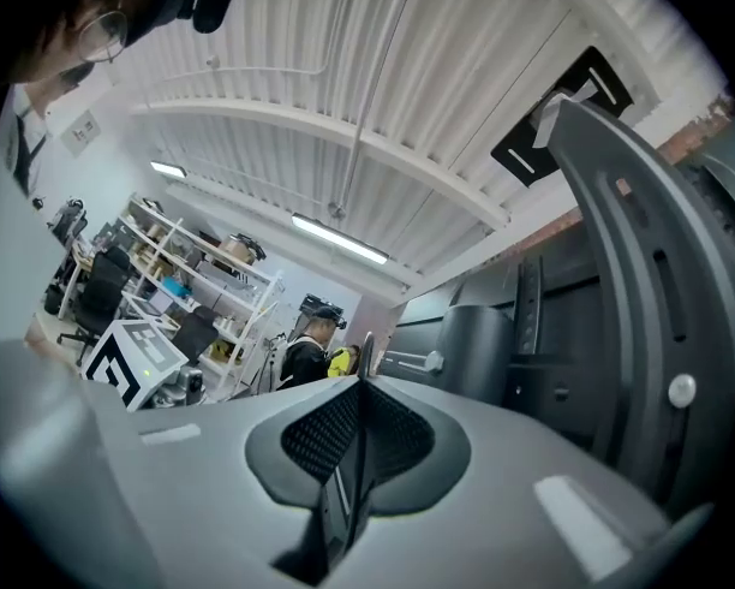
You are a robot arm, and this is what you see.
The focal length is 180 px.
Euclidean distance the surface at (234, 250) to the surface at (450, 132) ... 8 feet.
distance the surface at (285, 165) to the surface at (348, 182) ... 3 feet.
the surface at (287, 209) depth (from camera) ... 8 feet.
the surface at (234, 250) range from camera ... 7 feet.
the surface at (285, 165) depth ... 5 feet.
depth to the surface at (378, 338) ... 10 feet.
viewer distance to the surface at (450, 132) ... 3 feet.
